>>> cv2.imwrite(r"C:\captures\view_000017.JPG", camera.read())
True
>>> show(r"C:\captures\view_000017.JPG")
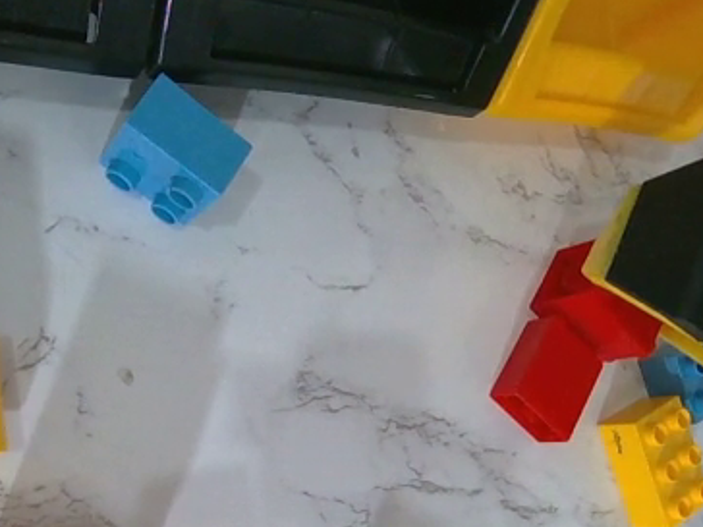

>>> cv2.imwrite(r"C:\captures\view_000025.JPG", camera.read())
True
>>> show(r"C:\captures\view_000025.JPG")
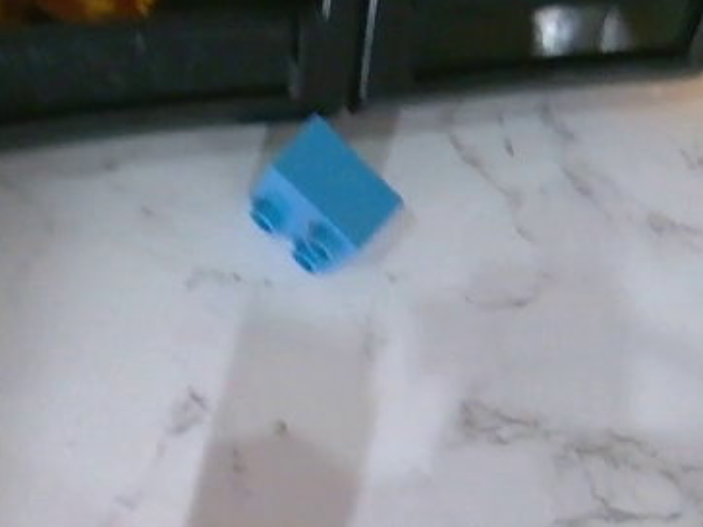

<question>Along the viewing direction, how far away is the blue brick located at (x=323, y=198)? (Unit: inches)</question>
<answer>About 7 inches</answer>
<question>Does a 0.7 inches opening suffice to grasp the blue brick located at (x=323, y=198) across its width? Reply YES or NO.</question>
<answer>NO</answer>
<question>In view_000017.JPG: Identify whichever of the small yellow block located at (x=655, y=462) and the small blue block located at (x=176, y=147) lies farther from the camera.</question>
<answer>The small yellow block</answer>
